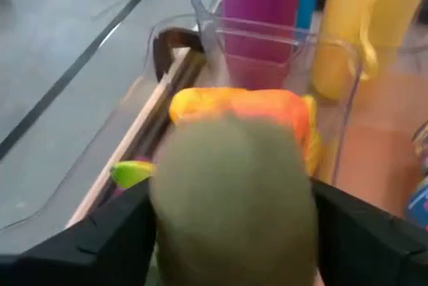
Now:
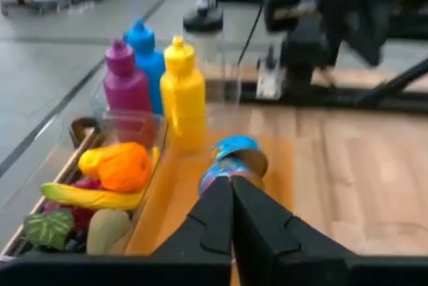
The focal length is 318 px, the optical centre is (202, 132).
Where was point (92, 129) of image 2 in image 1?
[185, 50]
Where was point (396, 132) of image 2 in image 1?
out of view
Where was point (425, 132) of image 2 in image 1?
out of view
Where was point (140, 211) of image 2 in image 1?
hidden
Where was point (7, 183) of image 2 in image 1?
[71, 93]
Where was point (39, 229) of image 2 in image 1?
hidden
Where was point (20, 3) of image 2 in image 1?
out of view
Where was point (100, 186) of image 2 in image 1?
hidden
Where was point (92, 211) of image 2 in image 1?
hidden
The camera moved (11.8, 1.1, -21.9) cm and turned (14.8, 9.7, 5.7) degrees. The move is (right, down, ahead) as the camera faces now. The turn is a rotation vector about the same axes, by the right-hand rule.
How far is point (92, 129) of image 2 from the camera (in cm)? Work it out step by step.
Same point in image 1: (185, 50)
Lens distortion: small
With the camera's turn undone = (185, 50) rotated by (-14.8, -9.7, -5.7) degrees = (127, 138)
Shift in x = 127 - 92 = 35 px
Pixels from centre = 127 - 202 = -75 px
Depth = (focal length * move right - pixels from centre * move ahead) / shift = (318 * 11.8 - (-75) * (-21.9)) / 35 = (3752.4 - 1642.5) / 35 = 2109.9 / 35 = 60.3 cm
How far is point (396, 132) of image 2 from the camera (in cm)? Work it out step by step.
Same point in image 1: out of view, so can't triangulate
Estimated depth: about 58.8 cm
